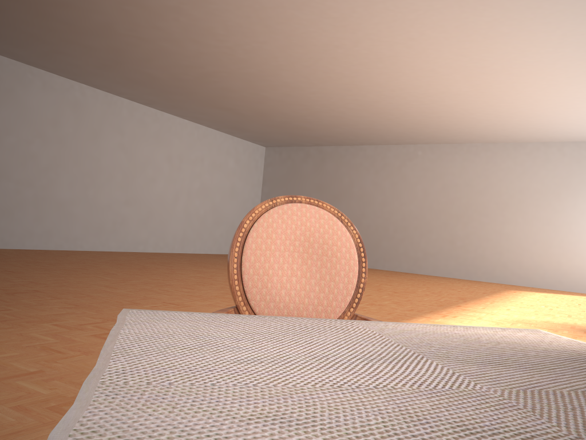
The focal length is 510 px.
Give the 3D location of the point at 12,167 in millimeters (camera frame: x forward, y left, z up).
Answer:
(10868, 5999, 1254)

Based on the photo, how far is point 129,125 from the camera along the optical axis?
13.4 meters

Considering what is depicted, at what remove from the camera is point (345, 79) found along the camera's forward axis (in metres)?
10.1

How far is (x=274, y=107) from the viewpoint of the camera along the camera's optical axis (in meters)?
12.8

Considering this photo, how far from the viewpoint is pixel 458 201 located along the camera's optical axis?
15.1 m

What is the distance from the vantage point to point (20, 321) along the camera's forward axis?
149 inches

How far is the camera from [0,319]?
12.5 ft

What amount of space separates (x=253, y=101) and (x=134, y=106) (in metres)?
3.48

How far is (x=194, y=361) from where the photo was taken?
522mm

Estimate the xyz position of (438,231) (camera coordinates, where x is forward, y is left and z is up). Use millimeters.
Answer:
(15303, -4392, -167)

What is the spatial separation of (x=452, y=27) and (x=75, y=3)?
5593mm

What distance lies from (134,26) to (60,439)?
900 centimetres

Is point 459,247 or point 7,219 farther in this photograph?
point 459,247

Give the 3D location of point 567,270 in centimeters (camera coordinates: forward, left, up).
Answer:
(1347, -730, -118)

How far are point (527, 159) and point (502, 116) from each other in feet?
9.85

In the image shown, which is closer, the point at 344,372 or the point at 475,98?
the point at 344,372

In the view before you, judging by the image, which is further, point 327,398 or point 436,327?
point 436,327

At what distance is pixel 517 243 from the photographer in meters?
14.2

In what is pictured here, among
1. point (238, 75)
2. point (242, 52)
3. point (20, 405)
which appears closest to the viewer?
point (20, 405)

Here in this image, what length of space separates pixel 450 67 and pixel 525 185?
664 cm

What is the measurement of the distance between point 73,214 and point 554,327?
1049 cm

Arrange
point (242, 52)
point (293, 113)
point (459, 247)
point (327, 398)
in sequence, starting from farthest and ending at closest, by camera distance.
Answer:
point (459, 247) > point (293, 113) > point (242, 52) > point (327, 398)

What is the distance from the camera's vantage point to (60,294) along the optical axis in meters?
5.25
